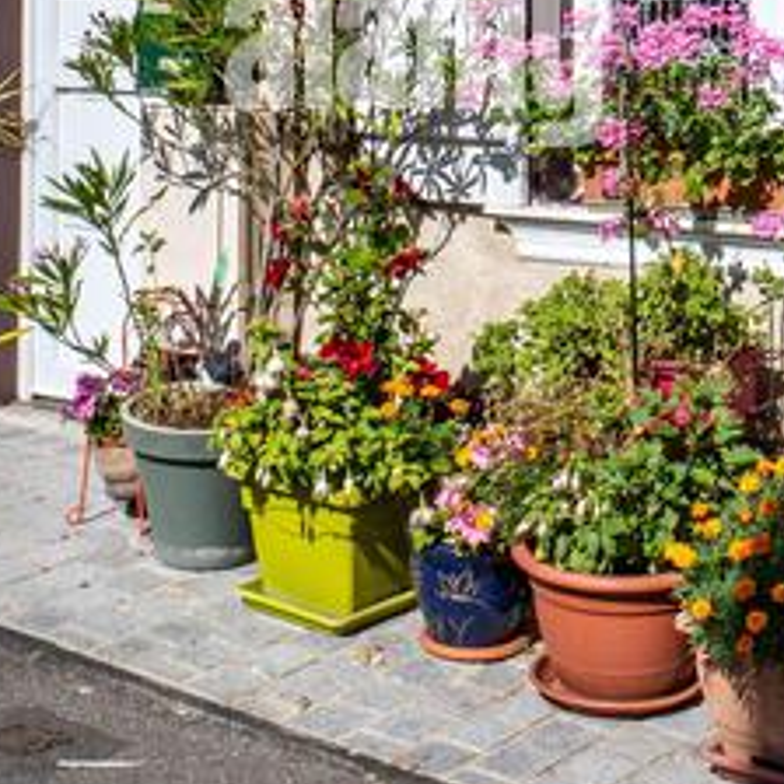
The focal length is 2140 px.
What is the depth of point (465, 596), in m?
5.379
